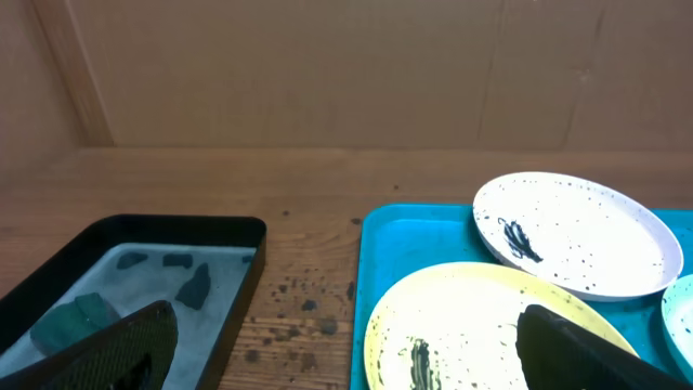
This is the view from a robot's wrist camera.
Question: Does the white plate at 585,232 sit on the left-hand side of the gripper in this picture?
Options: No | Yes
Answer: No

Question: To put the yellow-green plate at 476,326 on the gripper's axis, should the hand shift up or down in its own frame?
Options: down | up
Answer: down

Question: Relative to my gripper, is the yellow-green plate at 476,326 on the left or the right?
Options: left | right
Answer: right

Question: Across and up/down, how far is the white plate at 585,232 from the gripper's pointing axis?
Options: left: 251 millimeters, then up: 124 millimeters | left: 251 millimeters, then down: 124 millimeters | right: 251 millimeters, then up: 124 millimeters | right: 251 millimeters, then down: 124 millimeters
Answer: right: 251 millimeters, then down: 124 millimeters

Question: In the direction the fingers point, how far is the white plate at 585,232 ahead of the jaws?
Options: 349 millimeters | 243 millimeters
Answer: 243 millimeters

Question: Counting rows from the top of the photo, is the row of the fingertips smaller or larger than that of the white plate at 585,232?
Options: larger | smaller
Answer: larger

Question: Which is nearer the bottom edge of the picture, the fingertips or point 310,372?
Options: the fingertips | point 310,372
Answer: point 310,372

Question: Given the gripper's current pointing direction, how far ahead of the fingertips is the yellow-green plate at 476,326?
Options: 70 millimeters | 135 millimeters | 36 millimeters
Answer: 135 millimeters

